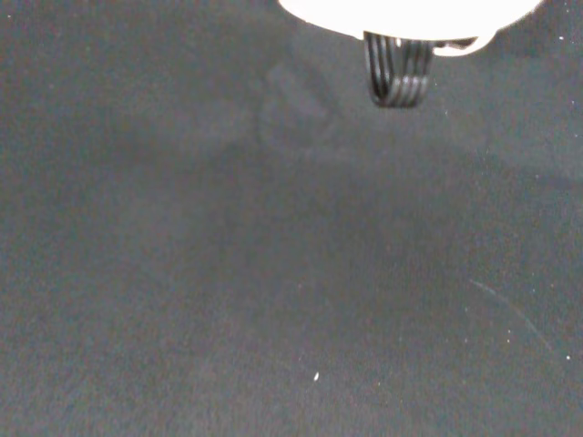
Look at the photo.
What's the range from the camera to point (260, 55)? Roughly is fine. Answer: Point (260, 55) is at a depth of 277 mm.
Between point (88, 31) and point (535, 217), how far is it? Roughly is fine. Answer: The estimated distance from point (88, 31) to point (535, 217) is 236 mm.
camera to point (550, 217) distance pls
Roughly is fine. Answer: The picture puts point (550, 217) at a depth of 272 mm.
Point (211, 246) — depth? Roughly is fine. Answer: The camera sees point (211, 246) at a depth of 264 mm.
